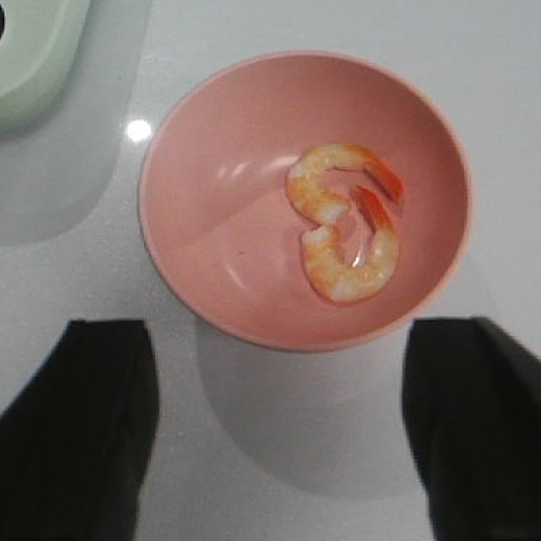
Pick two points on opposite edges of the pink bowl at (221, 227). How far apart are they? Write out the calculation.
True size ~ 13.3 cm
Edge pixels: (140, 202), (470, 202)
Size in the image = 470 - 140 = 330 px
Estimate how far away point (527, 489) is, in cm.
8.0
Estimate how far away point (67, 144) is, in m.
0.366
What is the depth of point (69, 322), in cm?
31.2
